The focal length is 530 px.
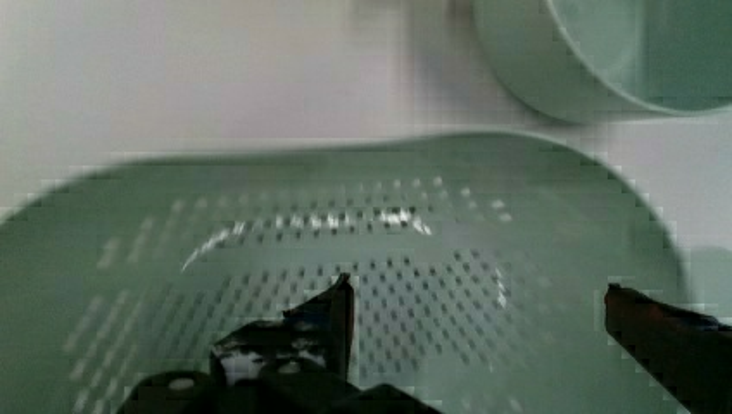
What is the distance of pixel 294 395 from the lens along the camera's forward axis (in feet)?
0.308

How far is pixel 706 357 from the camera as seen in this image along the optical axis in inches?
4.78

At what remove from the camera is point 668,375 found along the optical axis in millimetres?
137

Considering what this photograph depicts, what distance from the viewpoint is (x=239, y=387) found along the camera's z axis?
10.4 centimetres

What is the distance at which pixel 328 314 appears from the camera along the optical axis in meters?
0.129
